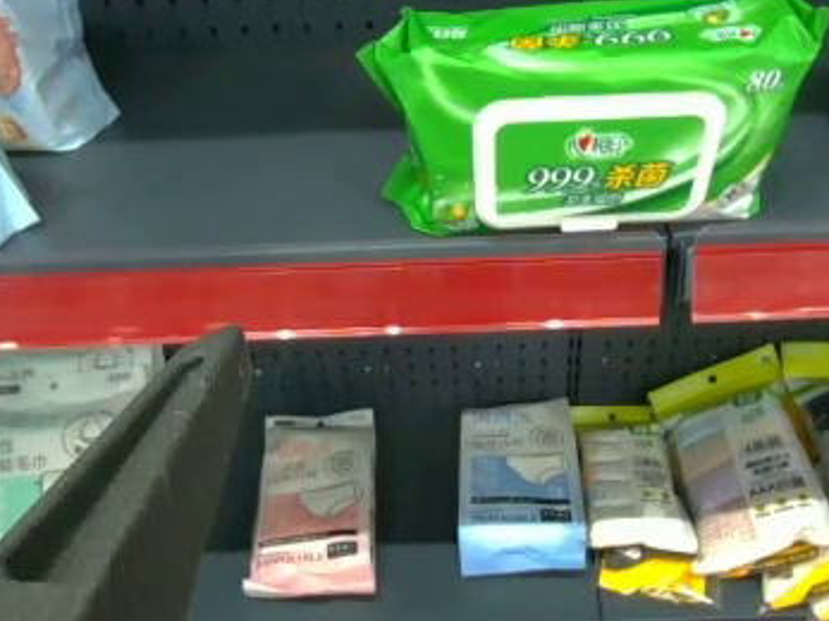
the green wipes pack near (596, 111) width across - 102 mm.
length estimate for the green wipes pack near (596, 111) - 167 mm.
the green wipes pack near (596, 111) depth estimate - 335 mm.
